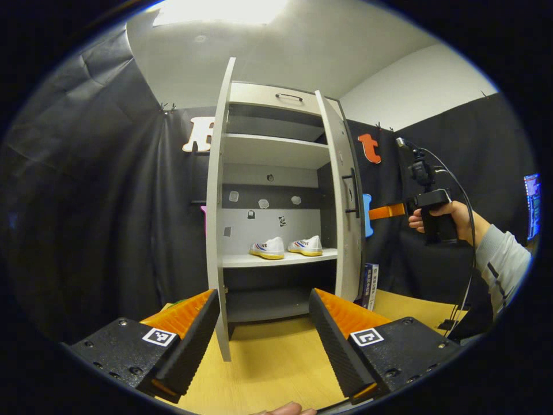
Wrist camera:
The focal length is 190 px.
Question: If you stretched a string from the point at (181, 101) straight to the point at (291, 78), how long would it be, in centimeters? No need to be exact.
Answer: 118cm

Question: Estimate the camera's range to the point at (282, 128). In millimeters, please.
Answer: 753mm

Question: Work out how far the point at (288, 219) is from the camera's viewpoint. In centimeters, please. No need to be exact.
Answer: 82cm

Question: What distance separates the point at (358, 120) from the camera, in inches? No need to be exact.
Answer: 64in

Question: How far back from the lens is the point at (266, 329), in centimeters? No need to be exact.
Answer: 50cm

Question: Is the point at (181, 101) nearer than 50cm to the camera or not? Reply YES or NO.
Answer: NO

